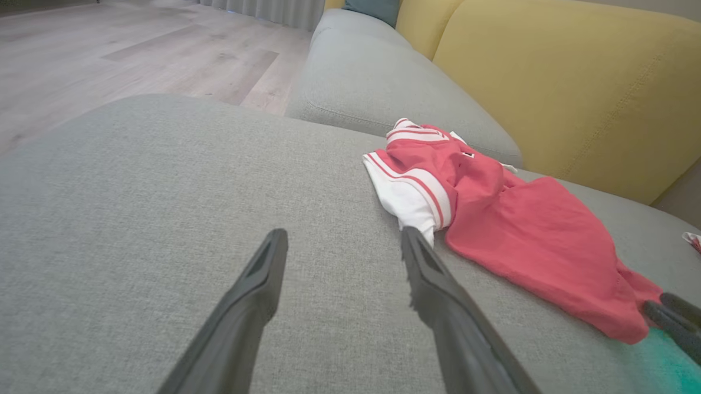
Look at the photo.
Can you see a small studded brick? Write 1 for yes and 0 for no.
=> 0
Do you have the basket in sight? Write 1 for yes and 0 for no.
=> 0
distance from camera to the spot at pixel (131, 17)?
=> 2024mm.
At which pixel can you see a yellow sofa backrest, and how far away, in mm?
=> (583, 76), 630mm
